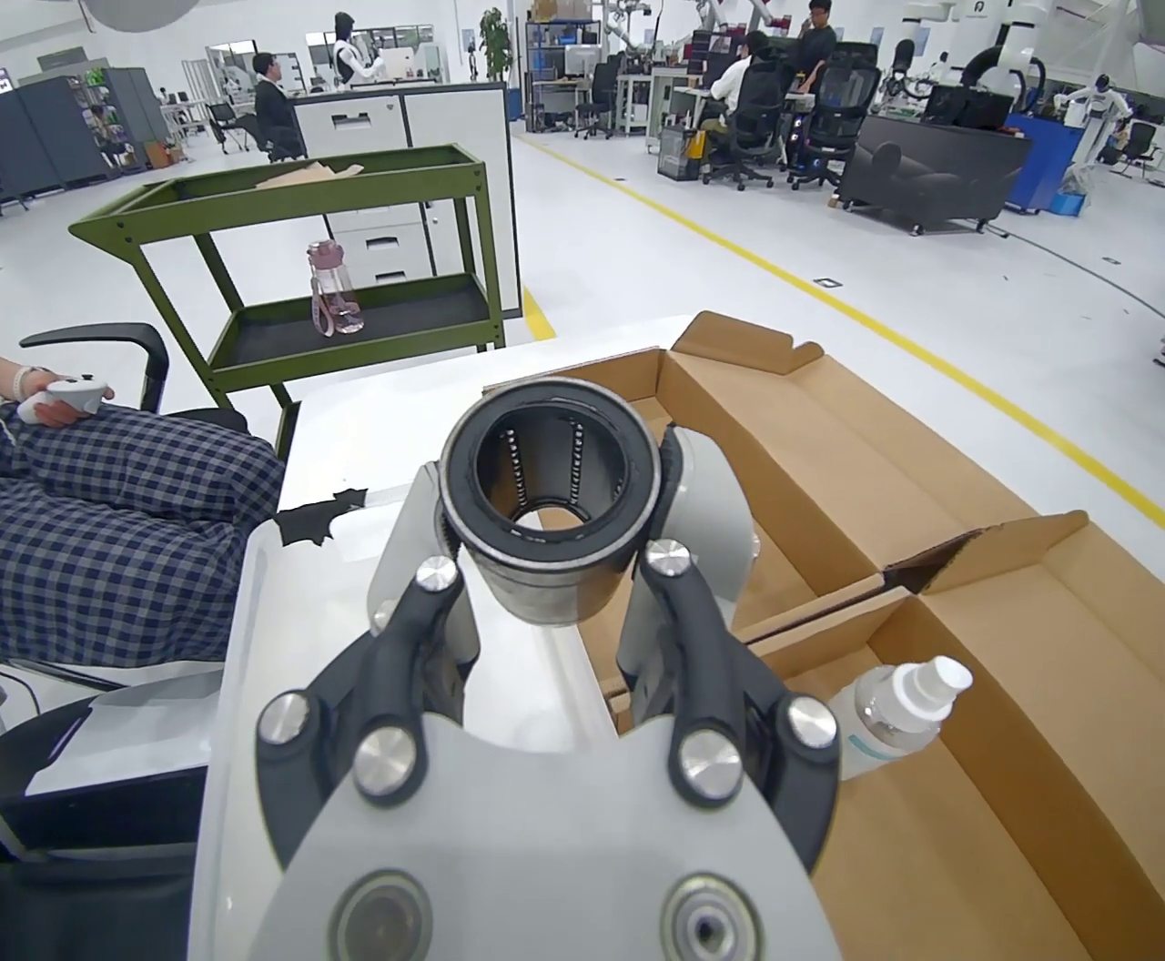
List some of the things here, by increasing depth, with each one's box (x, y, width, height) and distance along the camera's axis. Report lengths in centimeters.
white spray bottle: [828, 655, 145, 125]; 19.2 cm
cardboard box: [558, 312, 476, 384]; 35.6 cm
black office chair: [19, 322, 229, 111]; 71.8 cm
green utility cart: [70, 145, 435, 311]; 104.6 cm
pink water bottle: [307, 239, 57, 98]; 110.9 cm
white cabinet: [295, 94, 115, 63]; 142.9 cm
white cabinet: [404, 86, 118, 225]; 152.1 cm
white cabinet: [335, 223, 98, 65]; 181.7 cm
black office chair: [787, 58, 94, 132]; 328.7 cm
black office chair: [701, 51, 94, 140]; 362.4 cm
green potted plant: [480, 7, 34, 75]; 489.6 cm
black office chair: [574, 57, 46, 82]; 507.9 cm

